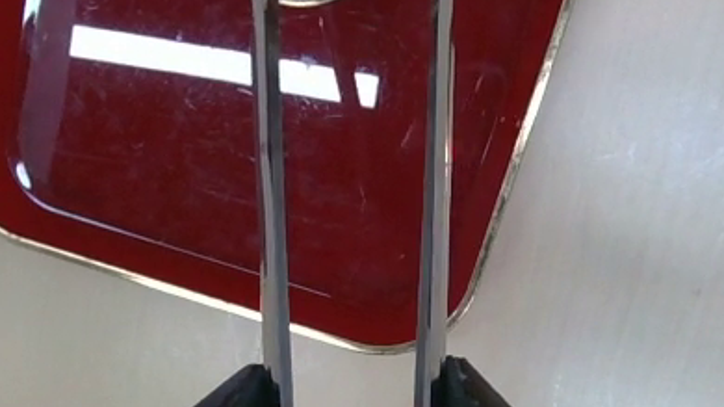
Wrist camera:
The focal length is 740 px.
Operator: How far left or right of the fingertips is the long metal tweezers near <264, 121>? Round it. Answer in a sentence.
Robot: The TCP must translate sideways to align with the long metal tweezers near <264, 121>, by 0.03 metres left.
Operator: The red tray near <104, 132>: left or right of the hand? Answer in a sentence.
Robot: To line up with the red tray near <104, 132>, the gripper must shift left.
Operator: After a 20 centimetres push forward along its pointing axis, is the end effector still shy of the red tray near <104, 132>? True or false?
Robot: false
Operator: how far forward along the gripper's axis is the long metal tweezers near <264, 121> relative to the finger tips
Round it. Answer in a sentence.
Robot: For the fingertips to be even with the long metal tweezers near <264, 121>, the arm must advance 0.11 metres.
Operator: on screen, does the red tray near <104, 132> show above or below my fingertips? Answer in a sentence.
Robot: The red tray near <104, 132> appears above the fingertips in the photo.
